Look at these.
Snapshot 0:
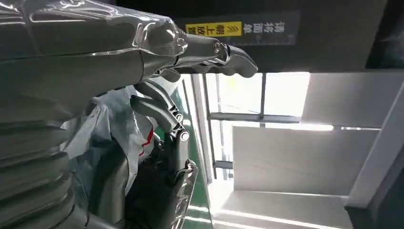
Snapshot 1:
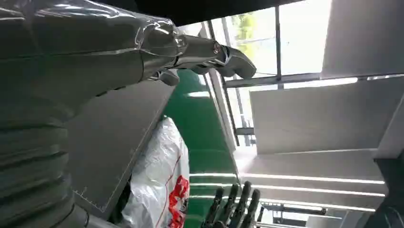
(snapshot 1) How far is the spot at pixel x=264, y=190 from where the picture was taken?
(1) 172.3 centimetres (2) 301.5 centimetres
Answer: 2
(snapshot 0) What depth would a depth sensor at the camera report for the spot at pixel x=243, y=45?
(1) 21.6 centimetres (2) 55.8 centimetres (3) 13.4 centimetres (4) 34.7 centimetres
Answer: 4
